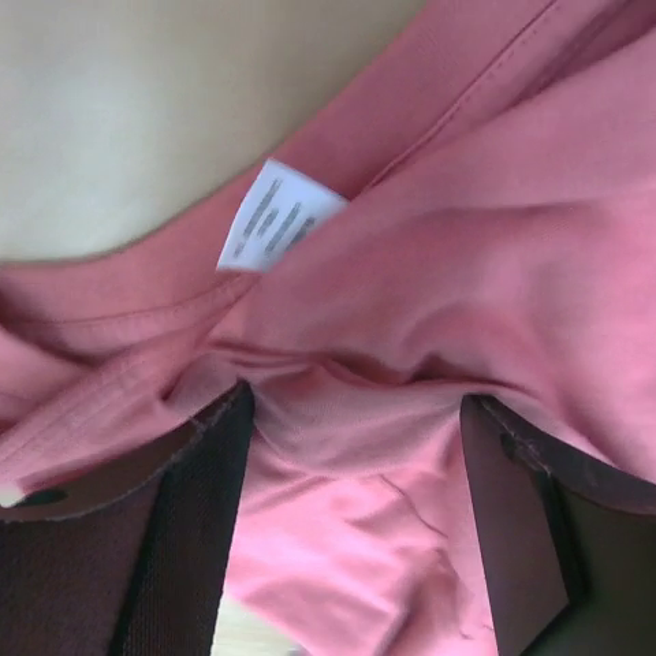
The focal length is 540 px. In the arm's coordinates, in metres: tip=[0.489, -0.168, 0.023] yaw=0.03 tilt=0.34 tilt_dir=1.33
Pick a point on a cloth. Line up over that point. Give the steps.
Cloth: at (570, 233)
Going straight down, the gripper lands at: (360, 396)
Gap right in the picture ≈ 0.048 m
Gap up in the picture ≈ 0.049 m
Picture right, in the arm's axes = (cos(yaw), sin(yaw)) = (cos(0.03), sin(0.03)) = (1.000, 0.030)
Picture up, in the arm's axes = (-sin(yaw), cos(yaw)) = (-0.030, 1.000)
Move = gap right × picture right + gap up × picture up = 0.048 × (1.000, 0.030) + 0.049 × (-0.030, 1.000) = (0.047, 0.050) m
Goal = tip + move = (0.489, -0.168) + (0.047, 0.050) = (0.536, -0.118) m
Distance to move = √(0.047² + 0.050²) = 0.069 m
Lined up before the move (within 0.02 m)? 0.069 ≥ 0.02, so no
